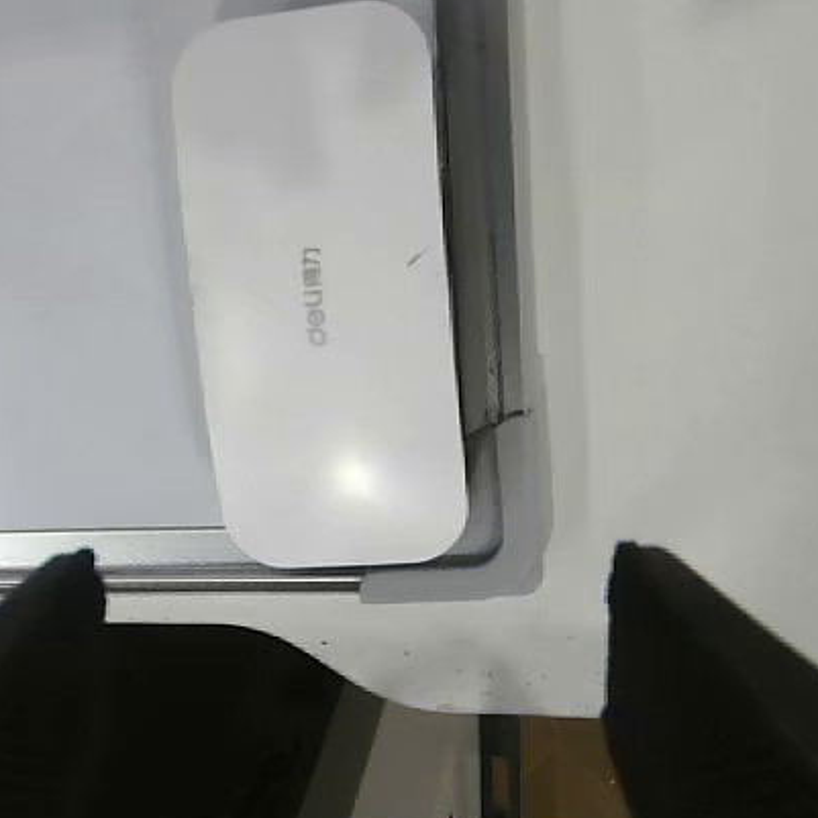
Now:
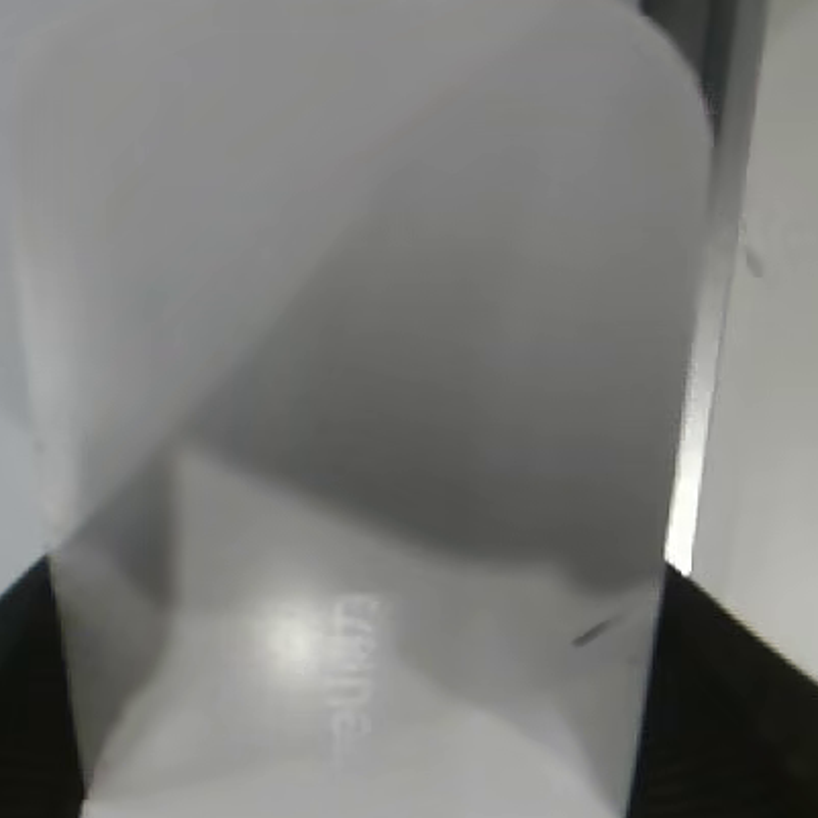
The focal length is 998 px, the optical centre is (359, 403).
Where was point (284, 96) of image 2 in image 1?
out of view
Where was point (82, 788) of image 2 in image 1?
on the gripper
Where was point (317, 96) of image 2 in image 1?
out of view
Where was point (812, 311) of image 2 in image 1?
[587, 5]
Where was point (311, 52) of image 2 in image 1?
out of view
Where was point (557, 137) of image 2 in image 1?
out of view
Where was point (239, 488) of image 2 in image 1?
out of view
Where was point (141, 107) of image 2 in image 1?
out of view
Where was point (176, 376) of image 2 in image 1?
out of view
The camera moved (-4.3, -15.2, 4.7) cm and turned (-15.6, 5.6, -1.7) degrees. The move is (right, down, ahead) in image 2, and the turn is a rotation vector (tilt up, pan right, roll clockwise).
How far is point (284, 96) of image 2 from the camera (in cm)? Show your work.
Same point in image 1: out of view, so can't triangulate
Estimated depth ≈ 8.8 cm
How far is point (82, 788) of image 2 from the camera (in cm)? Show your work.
Same point in image 1: it moves with the camera, so can't triangulate
Estimated depth ≈ 10.7 cm
